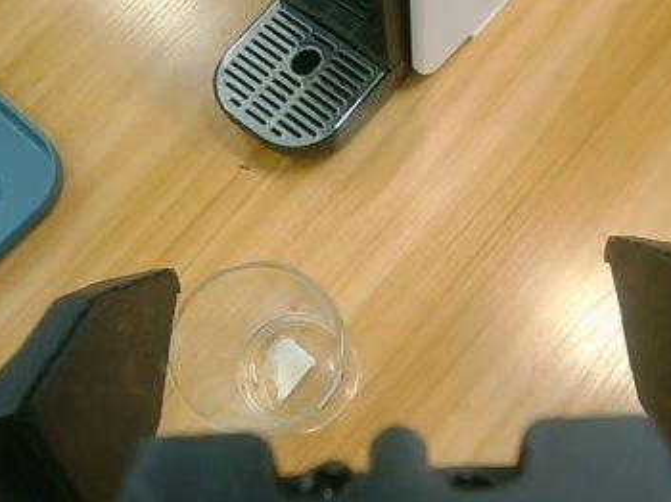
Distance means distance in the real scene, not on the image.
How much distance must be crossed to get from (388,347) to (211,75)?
206mm

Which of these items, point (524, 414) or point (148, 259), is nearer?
point (524, 414)

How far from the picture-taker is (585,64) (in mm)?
345

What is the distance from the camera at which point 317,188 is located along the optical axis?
1.128 feet

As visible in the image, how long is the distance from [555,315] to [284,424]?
158 millimetres

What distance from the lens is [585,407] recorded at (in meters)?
0.280

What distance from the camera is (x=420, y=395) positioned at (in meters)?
0.295

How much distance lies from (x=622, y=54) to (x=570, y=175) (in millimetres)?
87

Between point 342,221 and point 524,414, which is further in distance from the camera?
point 342,221

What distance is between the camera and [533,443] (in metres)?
0.053

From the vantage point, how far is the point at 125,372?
0.101 meters

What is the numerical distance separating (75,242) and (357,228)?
16.7cm

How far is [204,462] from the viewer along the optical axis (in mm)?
56

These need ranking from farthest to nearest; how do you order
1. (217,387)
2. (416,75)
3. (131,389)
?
(416,75)
(217,387)
(131,389)

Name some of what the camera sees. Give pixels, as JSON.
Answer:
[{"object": "empty clear glass tumbler", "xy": [263, 351]}]

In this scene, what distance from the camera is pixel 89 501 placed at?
8.4 cm

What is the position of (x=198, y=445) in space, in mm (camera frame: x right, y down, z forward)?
(-14, 20, 58)

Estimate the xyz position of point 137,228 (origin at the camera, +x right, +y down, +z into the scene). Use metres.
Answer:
(-0.116, -0.012, 0.352)
